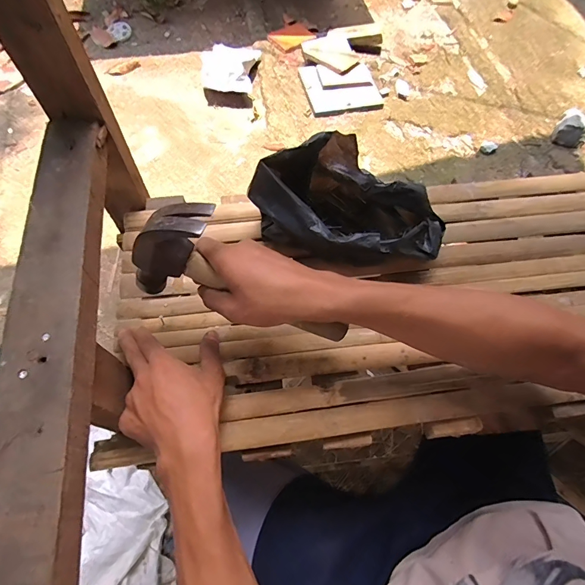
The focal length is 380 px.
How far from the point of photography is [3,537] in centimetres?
21.5

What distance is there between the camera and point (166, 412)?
1.109 feet

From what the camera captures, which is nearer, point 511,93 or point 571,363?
point 571,363

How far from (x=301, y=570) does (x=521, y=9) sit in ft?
7.039

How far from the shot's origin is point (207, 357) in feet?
1.321

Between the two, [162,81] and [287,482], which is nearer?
[287,482]

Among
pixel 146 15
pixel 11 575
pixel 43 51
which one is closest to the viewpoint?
pixel 11 575

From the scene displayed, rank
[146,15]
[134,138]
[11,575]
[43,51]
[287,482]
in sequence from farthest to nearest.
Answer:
[146,15] > [134,138] > [287,482] > [43,51] > [11,575]

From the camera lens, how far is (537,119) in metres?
1.316

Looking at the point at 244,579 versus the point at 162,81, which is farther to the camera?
the point at 162,81

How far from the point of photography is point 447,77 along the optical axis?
1386 millimetres

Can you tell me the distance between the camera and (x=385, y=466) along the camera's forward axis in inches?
30.57

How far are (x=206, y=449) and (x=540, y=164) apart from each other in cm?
139.6

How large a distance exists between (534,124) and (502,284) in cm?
114.5

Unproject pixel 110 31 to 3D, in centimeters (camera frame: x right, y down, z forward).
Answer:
(-70.1, -100.8, 146.9)

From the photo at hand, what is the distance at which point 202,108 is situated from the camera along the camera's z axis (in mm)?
1318

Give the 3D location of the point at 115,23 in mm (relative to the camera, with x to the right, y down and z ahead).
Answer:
(-692, -1047, 1484)

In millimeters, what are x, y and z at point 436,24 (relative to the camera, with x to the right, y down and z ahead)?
(581, -1078, 1533)

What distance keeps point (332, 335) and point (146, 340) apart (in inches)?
7.84

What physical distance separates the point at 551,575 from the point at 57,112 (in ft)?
2.039

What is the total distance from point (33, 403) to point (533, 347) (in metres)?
0.387

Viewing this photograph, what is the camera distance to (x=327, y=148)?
449mm

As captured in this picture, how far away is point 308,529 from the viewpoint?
0.484 m
